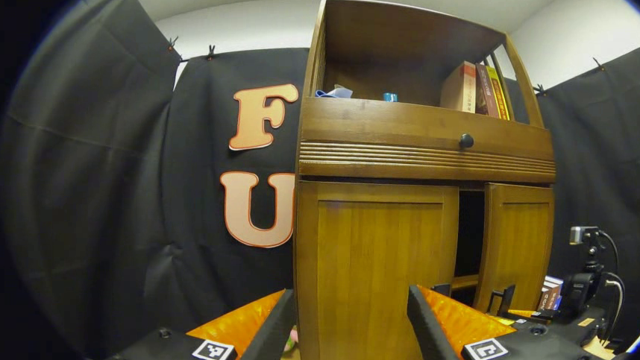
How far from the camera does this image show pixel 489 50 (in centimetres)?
57.2

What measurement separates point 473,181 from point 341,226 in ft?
0.850

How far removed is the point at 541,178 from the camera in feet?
1.150

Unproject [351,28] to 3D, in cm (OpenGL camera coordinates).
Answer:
(8.4, 55.7, -62.1)

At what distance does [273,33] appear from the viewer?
125.7 cm

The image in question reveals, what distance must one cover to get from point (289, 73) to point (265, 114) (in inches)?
10.52

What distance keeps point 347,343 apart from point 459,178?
0.399m

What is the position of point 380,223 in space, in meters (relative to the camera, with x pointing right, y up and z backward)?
(0.095, -0.080, -0.365)

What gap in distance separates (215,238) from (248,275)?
21.6 centimetres

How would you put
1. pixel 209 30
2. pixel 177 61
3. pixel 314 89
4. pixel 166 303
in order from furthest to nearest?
pixel 209 30 → pixel 177 61 → pixel 166 303 → pixel 314 89

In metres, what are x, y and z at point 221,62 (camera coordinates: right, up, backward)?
(-0.534, 0.691, -1.033)

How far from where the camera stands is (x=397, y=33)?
24.11 inches

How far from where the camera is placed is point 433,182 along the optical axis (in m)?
0.376

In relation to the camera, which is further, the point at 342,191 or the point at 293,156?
the point at 293,156

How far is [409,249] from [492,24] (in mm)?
2794

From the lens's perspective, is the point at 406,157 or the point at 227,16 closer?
the point at 406,157

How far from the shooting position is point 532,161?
0.358m

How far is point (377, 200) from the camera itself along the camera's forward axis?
0.370 meters

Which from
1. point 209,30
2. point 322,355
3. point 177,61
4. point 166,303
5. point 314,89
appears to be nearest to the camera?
point 322,355

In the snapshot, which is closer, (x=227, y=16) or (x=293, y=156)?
(x=293, y=156)

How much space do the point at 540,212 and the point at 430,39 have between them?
692 millimetres

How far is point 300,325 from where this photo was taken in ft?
1.112

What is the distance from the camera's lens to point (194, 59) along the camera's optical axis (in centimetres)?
101.2
